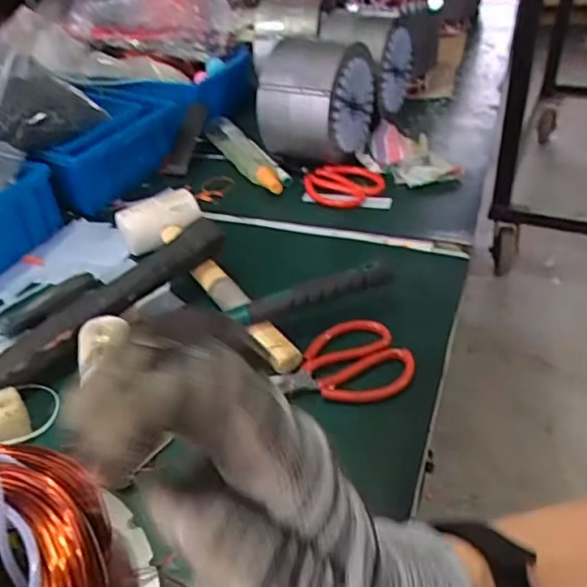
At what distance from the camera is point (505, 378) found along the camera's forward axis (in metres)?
1.439

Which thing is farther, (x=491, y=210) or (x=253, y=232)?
(x=491, y=210)

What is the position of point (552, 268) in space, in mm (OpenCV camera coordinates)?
(771, -74, 1711)

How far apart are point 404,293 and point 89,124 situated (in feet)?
1.440

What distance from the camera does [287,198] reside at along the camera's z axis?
2.358ft

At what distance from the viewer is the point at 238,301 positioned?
1.804 feet

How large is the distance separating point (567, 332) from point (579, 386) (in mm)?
155

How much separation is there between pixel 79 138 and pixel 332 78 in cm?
31.5

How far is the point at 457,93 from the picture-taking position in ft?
3.245

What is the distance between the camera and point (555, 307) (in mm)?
1596

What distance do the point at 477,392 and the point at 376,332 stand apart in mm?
964

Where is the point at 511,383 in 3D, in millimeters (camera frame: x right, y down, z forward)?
(541, 225, 1427)

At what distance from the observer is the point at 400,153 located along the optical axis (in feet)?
2.519

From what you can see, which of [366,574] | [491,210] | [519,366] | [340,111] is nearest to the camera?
[366,574]

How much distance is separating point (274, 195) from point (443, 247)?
219 millimetres

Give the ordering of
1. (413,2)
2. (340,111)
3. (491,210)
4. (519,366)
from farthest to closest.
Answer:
(491,210) > (519,366) > (413,2) > (340,111)

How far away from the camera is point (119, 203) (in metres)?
0.748

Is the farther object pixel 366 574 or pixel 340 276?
pixel 340 276

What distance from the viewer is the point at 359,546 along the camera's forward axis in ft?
0.551

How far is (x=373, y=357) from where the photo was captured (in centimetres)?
49.9

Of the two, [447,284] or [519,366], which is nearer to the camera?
[447,284]

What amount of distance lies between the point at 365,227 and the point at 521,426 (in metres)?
0.888

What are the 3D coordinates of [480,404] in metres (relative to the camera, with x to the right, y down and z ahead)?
(0.445, 0.264, 1.368)
